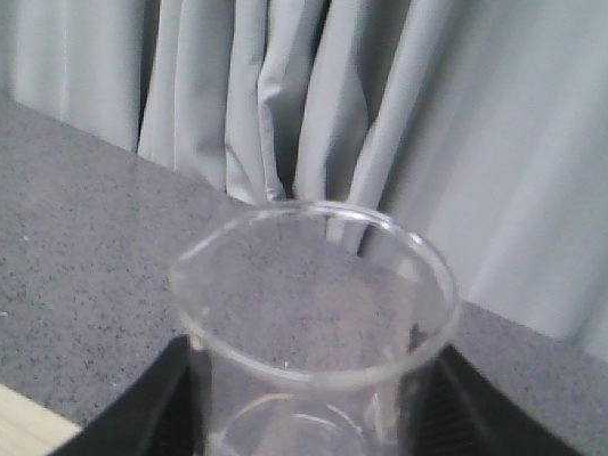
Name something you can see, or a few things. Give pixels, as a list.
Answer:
- beaker [313,340]

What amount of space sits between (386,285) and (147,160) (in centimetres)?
55.8

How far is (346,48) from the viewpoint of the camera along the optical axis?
1.556ft

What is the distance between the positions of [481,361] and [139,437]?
17.24 inches

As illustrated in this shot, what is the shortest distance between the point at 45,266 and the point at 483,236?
38.4 cm

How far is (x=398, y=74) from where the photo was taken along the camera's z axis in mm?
475

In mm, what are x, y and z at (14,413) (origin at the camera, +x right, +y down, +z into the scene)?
(-157, 101, 309)

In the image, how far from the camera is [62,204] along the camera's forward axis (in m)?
0.52

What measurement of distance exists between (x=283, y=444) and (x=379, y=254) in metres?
0.04

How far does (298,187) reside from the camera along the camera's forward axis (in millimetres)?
574

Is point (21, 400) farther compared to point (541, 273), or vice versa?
point (541, 273)

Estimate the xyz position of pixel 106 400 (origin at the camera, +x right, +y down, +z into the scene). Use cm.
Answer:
(-12.3, 10.7, 35.2)

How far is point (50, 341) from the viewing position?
38.2 cm

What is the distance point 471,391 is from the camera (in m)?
0.09

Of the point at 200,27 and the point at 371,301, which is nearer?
the point at 371,301

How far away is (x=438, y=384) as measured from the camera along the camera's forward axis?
9.6 cm

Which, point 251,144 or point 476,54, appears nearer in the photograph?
point 476,54

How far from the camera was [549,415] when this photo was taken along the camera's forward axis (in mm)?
435
